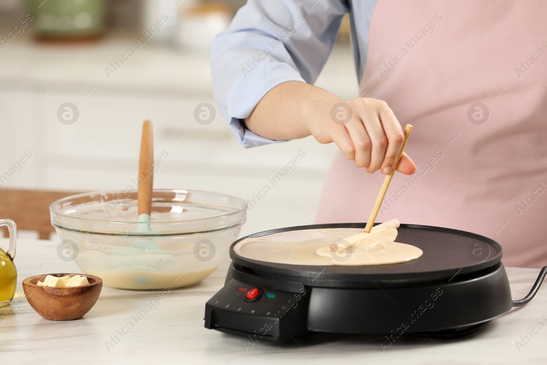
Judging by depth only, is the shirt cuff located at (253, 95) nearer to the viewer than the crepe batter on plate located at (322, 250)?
Nope

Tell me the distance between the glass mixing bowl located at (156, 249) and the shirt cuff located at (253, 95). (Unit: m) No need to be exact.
Roughly 0.30 m

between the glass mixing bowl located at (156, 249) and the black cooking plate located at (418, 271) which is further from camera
The glass mixing bowl

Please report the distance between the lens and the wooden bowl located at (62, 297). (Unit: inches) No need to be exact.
Roughly 40 in

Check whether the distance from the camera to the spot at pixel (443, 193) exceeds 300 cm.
Nope

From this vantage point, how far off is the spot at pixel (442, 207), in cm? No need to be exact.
Roughly 139 cm

